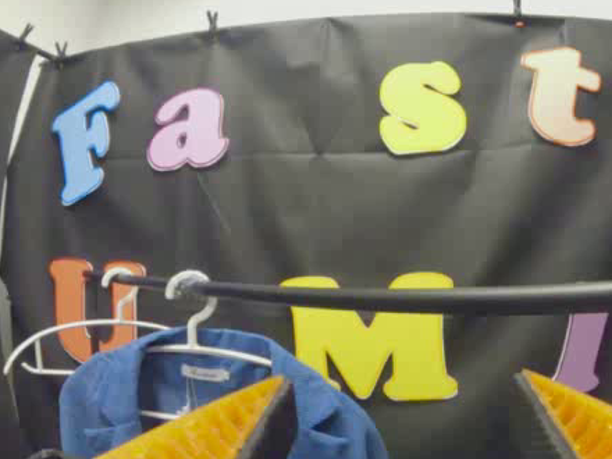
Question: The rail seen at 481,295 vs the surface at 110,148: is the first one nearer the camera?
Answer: yes

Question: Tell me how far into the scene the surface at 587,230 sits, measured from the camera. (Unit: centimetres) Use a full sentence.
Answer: The surface at 587,230 sits 80.7 cm from the camera.

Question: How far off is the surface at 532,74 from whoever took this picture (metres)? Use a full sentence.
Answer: The camera sees the surface at 532,74 at a depth of 0.901 m.

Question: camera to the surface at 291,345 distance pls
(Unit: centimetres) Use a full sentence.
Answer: The surface at 291,345 appears at a camera distance of 89.6 cm.

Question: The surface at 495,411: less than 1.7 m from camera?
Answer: yes

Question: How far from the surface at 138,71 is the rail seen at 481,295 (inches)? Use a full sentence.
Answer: The Euclidean distance from the rail seen at 481,295 to the surface at 138,71 measures 45.6 in.

